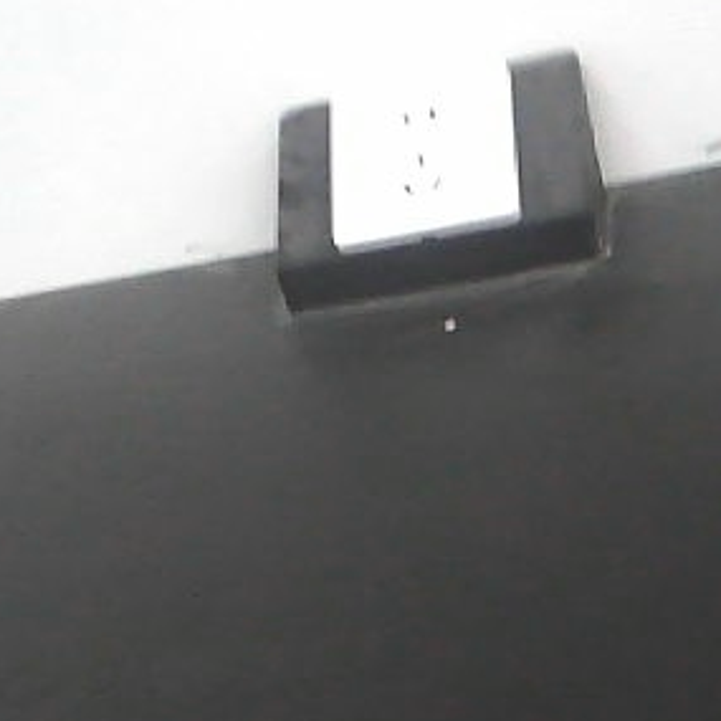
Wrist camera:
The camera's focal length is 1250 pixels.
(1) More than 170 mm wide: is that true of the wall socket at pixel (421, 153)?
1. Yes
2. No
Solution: 2
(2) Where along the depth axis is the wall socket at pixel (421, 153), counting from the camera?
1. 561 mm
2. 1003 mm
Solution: 1
